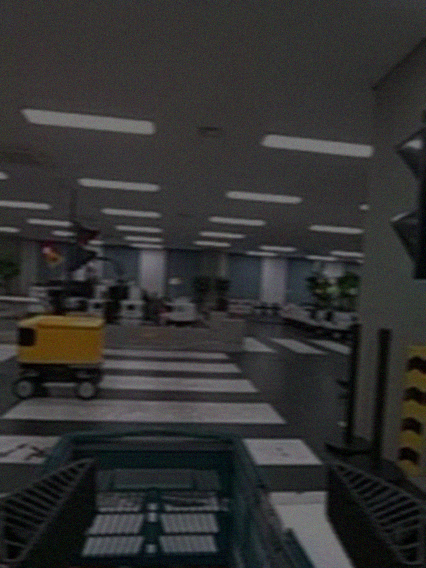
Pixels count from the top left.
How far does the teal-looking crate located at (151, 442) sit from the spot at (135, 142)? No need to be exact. 4.5 m
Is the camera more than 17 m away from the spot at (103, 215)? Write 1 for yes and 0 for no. 0
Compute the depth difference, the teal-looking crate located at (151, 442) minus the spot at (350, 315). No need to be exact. -8.9 m
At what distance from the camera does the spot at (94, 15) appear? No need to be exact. 2.5 m
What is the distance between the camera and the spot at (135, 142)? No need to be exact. 4.5 m
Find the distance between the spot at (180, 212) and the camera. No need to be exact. 8.2 m
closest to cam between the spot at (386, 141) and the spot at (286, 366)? the spot at (386, 141)
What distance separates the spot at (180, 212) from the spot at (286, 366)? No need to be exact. 4.2 m
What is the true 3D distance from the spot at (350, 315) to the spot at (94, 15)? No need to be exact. 8.3 m
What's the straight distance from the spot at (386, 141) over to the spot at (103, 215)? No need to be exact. 7.3 m
